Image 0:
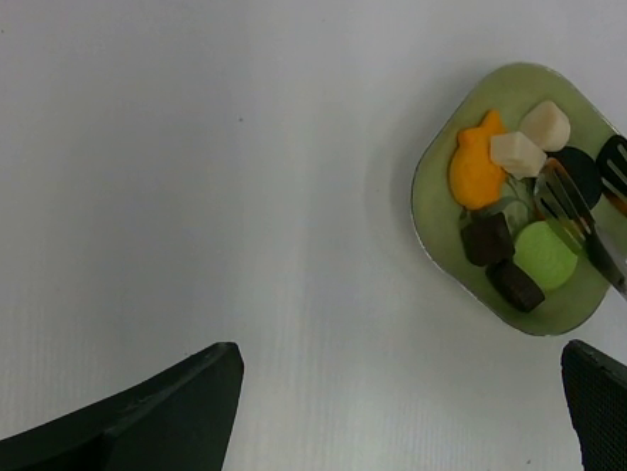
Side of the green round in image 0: right.
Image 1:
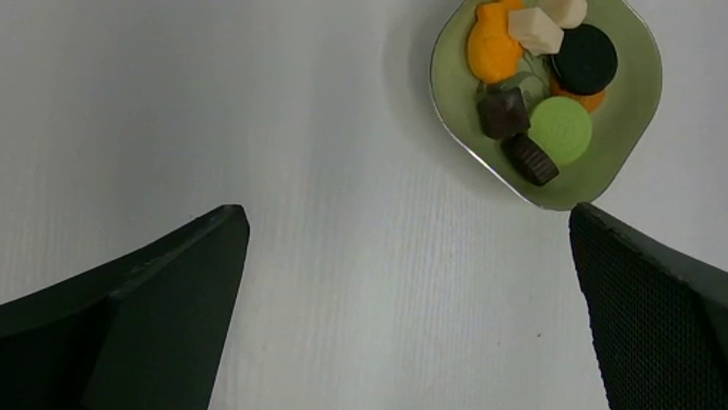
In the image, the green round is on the right.
